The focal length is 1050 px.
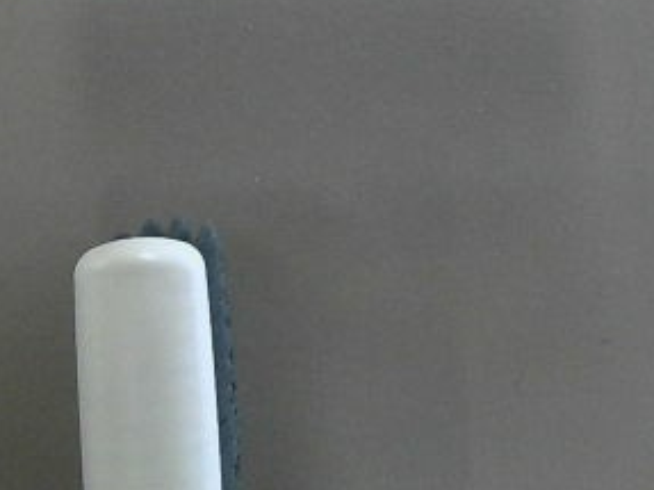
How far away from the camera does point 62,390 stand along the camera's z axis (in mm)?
375

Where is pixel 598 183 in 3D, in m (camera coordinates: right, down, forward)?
(0.095, -0.021, 0.365)

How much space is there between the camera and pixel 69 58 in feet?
1.219

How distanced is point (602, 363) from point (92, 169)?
19.0 centimetres

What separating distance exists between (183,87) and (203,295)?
87 millimetres

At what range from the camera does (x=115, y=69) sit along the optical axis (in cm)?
37.1

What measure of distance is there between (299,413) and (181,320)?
74 mm

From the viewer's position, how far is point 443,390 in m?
0.369

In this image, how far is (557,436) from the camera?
1.205ft

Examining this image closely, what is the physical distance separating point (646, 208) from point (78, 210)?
0.651ft

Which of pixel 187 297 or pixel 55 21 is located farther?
pixel 55 21

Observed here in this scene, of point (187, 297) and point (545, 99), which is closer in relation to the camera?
point (187, 297)

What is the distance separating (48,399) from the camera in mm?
375

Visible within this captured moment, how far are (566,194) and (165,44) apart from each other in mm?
150

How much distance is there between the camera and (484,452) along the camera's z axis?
0.369 m

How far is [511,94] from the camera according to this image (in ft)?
1.198

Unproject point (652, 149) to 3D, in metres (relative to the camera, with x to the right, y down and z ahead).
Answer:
(0.115, -0.034, 0.364)

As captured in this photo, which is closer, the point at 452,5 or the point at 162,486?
the point at 162,486

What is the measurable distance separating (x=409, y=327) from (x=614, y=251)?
7.6cm

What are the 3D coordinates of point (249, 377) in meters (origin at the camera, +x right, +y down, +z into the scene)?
(-0.027, 0.045, 0.372)

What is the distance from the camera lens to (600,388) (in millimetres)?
366
